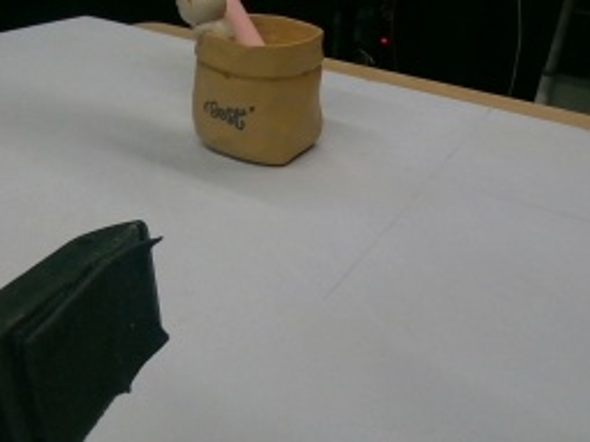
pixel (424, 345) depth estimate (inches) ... 7.8
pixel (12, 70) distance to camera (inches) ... 18.8
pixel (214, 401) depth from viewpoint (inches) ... 7.1
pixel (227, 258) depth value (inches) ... 9.7
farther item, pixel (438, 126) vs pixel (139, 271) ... pixel (438, 126)
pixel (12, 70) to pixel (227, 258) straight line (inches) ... 13.7
